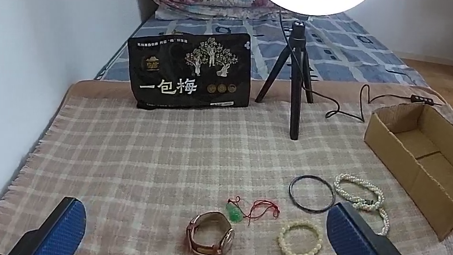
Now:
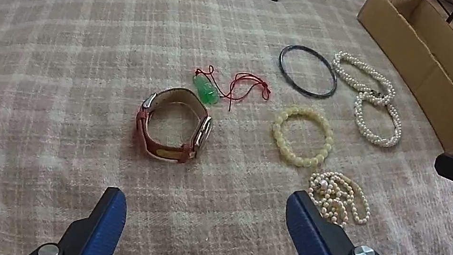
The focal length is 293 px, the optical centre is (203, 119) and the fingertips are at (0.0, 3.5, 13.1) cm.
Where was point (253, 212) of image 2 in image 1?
out of view
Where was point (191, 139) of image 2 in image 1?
[219, 241]
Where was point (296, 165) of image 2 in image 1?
out of view
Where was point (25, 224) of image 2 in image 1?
out of view
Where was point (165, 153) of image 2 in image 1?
[203, 250]
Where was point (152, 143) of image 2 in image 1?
[195, 244]
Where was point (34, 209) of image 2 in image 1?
out of view
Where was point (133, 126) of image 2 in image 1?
[184, 234]
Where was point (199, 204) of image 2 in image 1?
out of view
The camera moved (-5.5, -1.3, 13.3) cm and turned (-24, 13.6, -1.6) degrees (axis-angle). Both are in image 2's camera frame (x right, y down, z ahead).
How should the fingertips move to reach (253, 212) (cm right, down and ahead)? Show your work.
In image 1: out of view, so can't triangulate
Depth ≈ 20.6 cm
Right of the camera ≈ 3.7 cm
Down from the camera ≈ 6.8 cm
Offset = (right, down, depth) − fingertips = (3.7, 6.8, 20.6) − (0.0, 3.5, 13.1) = (3.7, 3.3, 7.5) cm
If I closed now, would that point be between the fingertips? no
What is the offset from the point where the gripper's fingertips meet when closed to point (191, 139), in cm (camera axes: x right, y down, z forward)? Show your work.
In image 1: (219, 241)
Lens distortion: small
Corrected for the turn = (219, 241) rotated by (24, -13.6, 1.6) degrees = (148, 112)
Disparity in x = 148 − 191 = -43 px
Pixels from centre = 148 − 203 = -55 px
Depth = (focal length × move right − pixels from centre × move ahead) ÷ disparity = (293 × (-5.5) − (-55) × 13.3) ÷ (-43) = (-1611.5 − (-731.5)) ÷ (-43) = -880 ÷ (-43) = 20.5 cm
Right of the camera = (x − centre x) × depth ÷ focal length = (191 − 203) × 20.5 ÷ 293 = -0.8 cm
Down from the camera = (y − centre y) × depth ÷ focal length = (139 − 119) × 20.5 ÷ 293 = 1.4 cm
Offset = (right, down, depth) − fingertips = (-0.8, 1.4, 20.5) − (0.0, 3.5, 13.1) = (-0.8, -2.1, 7.4) cm
If I closed now, would that point be between the fingertips? no
